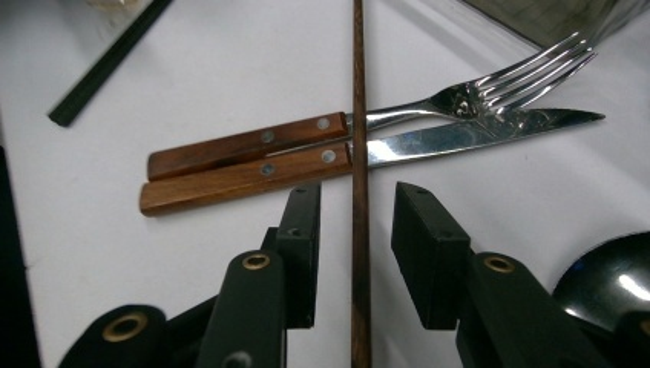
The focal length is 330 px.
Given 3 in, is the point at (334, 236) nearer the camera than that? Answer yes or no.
no
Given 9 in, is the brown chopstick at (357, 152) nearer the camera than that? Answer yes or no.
yes
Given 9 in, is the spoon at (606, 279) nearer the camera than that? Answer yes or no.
yes
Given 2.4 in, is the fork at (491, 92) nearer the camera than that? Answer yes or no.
no
